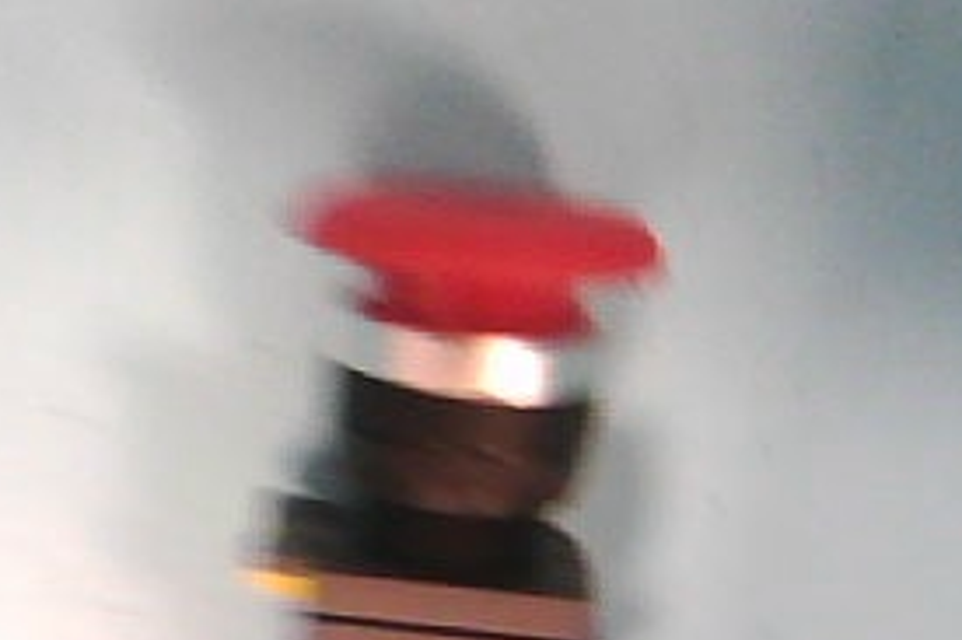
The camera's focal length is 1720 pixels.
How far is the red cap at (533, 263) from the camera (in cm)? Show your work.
Real size ≈ 3.5 cm
Opposite edges: (321, 248), (656, 272)
Size in the image = √((656 − 321)² + (272 − 248)²) = 336 px
Depth = focal length × real size / size in the image = 1720 × 3.5 / 336 = 17.9 cm
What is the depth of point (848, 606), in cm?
22.3
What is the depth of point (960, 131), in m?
0.21
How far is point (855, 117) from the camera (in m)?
0.21
